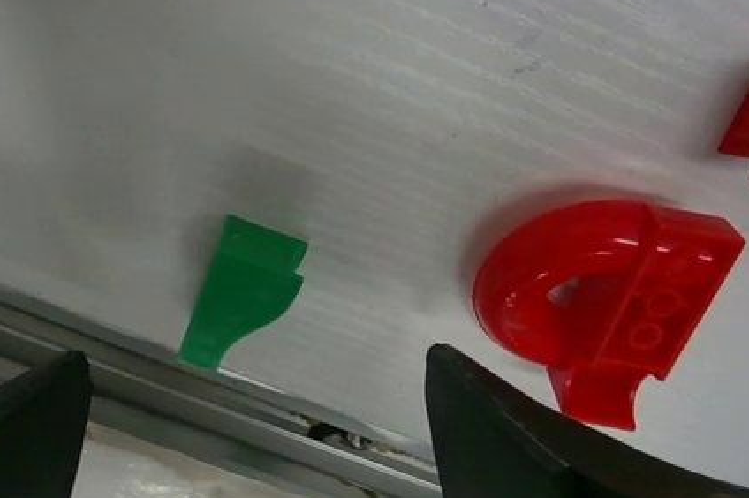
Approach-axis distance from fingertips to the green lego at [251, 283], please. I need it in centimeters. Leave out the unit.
1.1
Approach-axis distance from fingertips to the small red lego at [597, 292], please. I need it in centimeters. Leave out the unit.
0.5
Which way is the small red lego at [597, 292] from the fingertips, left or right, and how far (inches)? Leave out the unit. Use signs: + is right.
+2.7
